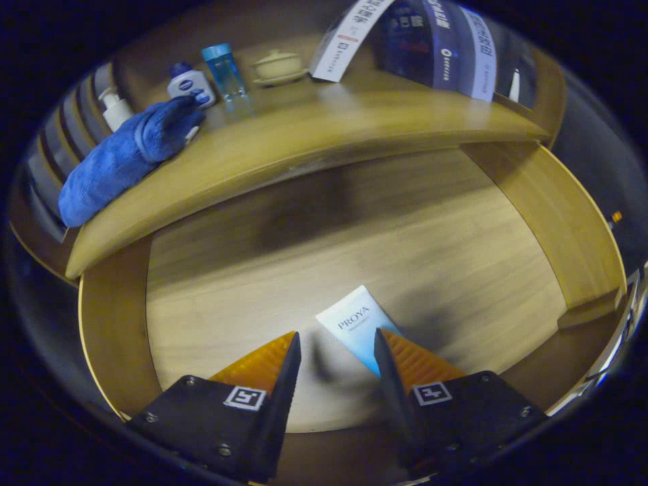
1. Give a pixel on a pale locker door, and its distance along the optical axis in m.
pale locker door not visible
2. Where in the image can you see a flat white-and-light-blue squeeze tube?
<356, 324>
